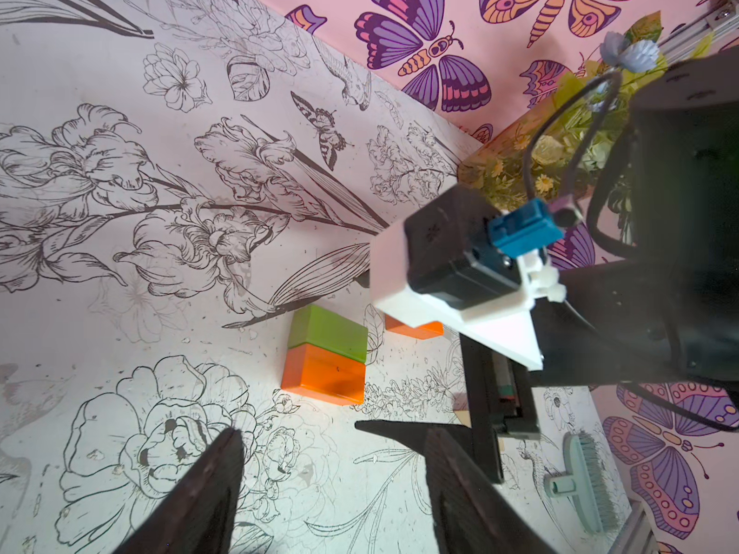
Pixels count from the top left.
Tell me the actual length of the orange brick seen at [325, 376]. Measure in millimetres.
Roughly 65 mm

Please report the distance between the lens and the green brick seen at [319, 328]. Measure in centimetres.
Roughly 25 cm

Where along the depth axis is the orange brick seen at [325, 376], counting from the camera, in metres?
Roughly 0.24 m

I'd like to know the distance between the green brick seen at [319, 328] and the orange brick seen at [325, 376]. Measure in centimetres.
Roughly 3 cm

